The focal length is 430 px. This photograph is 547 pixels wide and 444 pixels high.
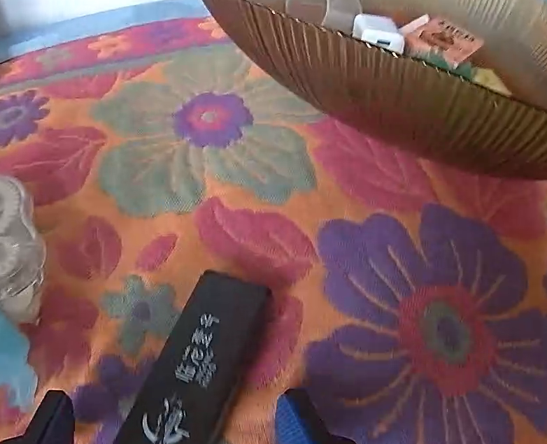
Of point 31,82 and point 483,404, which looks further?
point 31,82

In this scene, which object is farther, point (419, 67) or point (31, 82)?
point (31, 82)

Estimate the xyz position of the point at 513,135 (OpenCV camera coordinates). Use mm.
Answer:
(82, -31, 128)

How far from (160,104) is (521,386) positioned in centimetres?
20.7

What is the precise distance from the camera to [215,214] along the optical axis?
0.546 ft

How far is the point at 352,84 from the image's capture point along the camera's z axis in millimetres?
141

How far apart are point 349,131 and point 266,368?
0.420ft

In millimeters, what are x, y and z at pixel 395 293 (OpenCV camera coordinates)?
(44, 24, 149)

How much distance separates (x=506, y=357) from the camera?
135 mm

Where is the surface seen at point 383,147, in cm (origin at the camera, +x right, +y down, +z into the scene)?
(5.4, -3.7, 20.4)

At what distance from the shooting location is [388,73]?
125mm

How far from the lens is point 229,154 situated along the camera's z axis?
19.1 cm

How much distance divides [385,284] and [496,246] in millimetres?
62

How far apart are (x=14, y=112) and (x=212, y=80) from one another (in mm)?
116

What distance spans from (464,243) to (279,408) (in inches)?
4.22

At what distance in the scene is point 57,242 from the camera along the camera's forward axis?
152 mm

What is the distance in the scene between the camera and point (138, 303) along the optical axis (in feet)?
0.451

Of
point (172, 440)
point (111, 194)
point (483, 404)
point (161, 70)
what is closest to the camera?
point (172, 440)

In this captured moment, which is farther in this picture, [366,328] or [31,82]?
[31,82]

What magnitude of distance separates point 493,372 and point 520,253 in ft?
0.204

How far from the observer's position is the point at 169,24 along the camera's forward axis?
27.9 centimetres

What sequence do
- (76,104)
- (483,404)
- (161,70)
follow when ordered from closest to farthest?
(483,404) → (76,104) → (161,70)

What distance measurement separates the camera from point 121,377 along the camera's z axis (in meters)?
0.119
